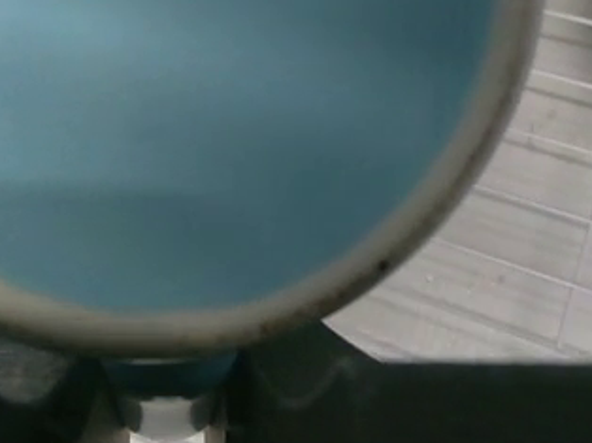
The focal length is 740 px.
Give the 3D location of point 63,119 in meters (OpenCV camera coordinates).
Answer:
(-0.020, -0.009, 0.061)

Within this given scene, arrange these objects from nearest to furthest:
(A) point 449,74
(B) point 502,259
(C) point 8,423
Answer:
(C) point 8,423 < (A) point 449,74 < (B) point 502,259

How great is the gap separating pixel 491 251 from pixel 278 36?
0.980 ft

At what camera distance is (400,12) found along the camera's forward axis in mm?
64

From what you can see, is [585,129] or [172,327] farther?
[585,129]

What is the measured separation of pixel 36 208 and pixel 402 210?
0.032 meters

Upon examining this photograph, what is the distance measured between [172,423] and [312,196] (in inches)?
1.88

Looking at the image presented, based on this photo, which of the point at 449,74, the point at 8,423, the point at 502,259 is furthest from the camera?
the point at 502,259

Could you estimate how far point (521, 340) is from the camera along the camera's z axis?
1.121 feet

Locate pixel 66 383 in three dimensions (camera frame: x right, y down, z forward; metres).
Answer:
(-0.022, 0.016, 0.071)

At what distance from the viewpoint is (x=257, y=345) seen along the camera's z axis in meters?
0.086

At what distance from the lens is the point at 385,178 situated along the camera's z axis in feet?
0.218

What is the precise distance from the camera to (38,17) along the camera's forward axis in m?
0.059

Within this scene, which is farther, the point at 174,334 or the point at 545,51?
the point at 545,51

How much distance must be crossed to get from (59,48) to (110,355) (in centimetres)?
2.9

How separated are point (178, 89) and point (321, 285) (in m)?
0.022

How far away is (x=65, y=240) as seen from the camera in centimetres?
6.3

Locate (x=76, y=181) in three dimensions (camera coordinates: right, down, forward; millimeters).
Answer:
(-19, -3, 62)

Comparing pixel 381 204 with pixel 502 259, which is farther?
pixel 502 259

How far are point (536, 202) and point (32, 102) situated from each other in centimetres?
31.5

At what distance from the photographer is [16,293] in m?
0.064

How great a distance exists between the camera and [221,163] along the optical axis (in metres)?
0.064

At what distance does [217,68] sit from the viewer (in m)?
0.062
